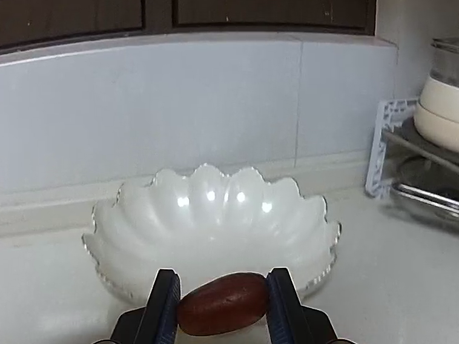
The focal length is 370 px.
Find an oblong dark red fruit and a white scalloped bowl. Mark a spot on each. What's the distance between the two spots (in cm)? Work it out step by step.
Oblong dark red fruit: pixel (232, 302), depth ≈ 11.1 cm
White scalloped bowl: pixel (204, 226), depth ≈ 50.9 cm
Gap in the image plane ≈ 3.8 cm
Depth gap = 50.9 − 11.1 = 39.8 cm
Distance = √(gap in the image plane² + depth gap²) = √(3.8² + 39.8²) = 40.0 cm
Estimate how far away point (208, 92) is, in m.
0.507
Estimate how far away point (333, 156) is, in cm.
60.9
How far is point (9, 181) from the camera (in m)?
0.478
